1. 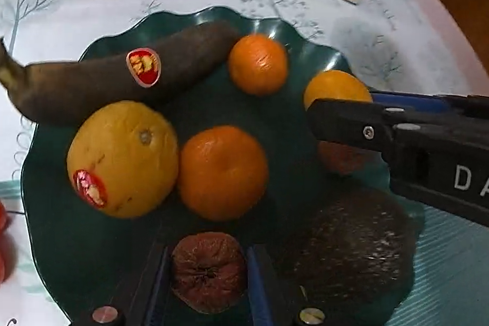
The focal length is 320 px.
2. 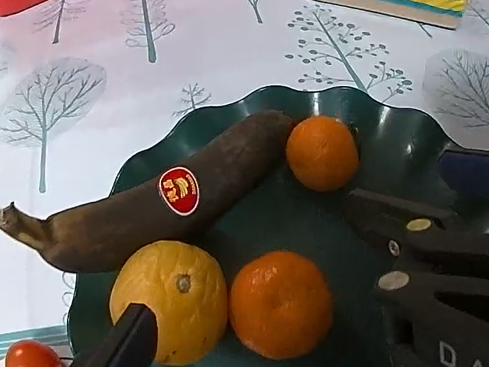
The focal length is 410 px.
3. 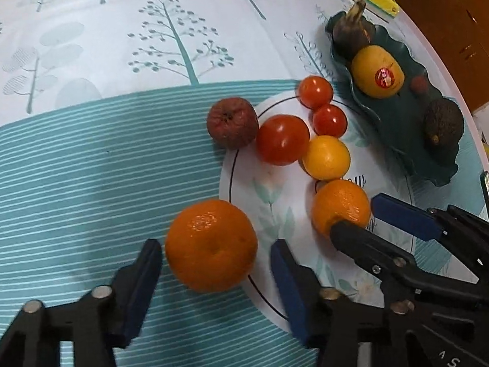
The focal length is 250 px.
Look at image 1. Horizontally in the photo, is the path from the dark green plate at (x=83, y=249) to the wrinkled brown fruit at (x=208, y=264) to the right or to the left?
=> right
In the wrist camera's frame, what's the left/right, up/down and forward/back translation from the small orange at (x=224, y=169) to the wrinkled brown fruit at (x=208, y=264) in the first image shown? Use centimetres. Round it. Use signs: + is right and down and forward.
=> [-1, +4, -3]
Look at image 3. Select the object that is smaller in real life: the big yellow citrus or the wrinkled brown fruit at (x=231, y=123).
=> wrinkled brown fruit
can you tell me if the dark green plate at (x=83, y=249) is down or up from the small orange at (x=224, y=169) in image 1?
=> down
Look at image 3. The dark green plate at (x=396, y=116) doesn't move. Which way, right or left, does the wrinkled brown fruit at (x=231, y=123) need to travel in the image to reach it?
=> right
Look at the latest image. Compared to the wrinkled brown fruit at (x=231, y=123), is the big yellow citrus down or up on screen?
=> down
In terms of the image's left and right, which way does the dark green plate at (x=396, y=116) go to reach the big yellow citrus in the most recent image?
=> left
